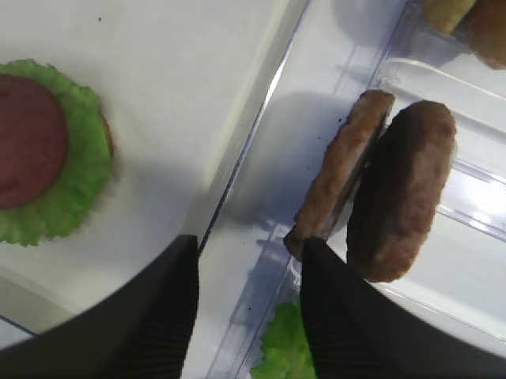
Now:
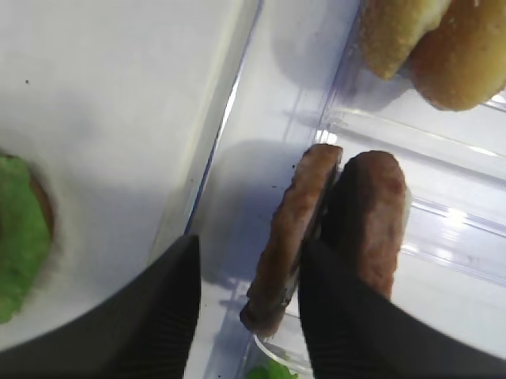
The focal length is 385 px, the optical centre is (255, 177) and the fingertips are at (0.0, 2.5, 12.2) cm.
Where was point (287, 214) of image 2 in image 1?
[342, 145]
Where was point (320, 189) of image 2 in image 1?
[374, 126]
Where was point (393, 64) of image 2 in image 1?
[456, 15]
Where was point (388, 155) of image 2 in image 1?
[440, 105]
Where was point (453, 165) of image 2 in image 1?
[498, 131]
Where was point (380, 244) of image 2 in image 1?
[426, 180]
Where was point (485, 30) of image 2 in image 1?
out of view
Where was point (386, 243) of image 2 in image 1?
[431, 180]
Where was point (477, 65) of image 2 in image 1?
out of view
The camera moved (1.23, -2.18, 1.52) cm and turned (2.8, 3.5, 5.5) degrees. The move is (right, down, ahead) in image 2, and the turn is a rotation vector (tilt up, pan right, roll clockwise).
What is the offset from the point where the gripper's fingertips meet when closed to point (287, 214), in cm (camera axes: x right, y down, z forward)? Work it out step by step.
Same point in image 1: (342, 145)
Lens distortion: small
Corrected for the turn = (342, 145) rotated by (-2.8, -3.5, -5.5) degrees = (315, 157)
Shift in y = 157 - 214 = -57 px
Pixels from centre = 157 - 177 = -20 px
Depth = (focal length * move down - pixels from centre * move ahead) / shift = (385 * (-2.18) - (-20) * 1.52) / (-57) = (-839.3 - (-30.4)) / (-57) = -808.9 / (-57) = 14.2 cm
Right of the camera = (x - centre x) * depth / focal length = (287 - 255) * 14.2 / 385 = 1.2 cm
Down from the camera = (y - centre y) * depth / focal length = (214 - 177) * 14.2 / 385 = 1.4 cm
From the fingertips = (right, down, depth) - fingertips = (1.2, 1.4, 14.2) - (0.0, 2.5, 12.2) = (1.2, -1.1, 2.0) cm
Would the fingertips close on that exact spot? no
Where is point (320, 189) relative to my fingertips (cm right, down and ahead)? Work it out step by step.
Same point in image 1: (374, 126)
Lens distortion: small
Corrected for the turn = (374, 126) rotated by (-2.8, -3.5, -5.5) degrees = (344, 136)
Shift in y = 136 - 189 = -53 px
Pixels from centre = 136 - 177 = -41 px
Depth = (focal length * move down - pixels from centre * move ahead) / shift = (385 * (-2.18) - (-41) * 1.52) / (-53) = (-839.3 - (-62.32)) / (-53) = -776.98 / (-53) = 14.7 cm
Right of the camera = (x - centre x) * depth / focal length = (320 - 255) * 14.7 / 385 = 2.5 cm
Down from the camera = (y - centre y) * depth / focal length = (189 - 177) * 14.7 / 385 = 0.5 cm
From the fingertips = (right, down, depth) - fingertips = (2.5, 0.5, 14.7) - (0.0, 2.5, 12.2) = (2.5, -2.0, 2.5) cm
Would the fingertips close on that exact spot? no
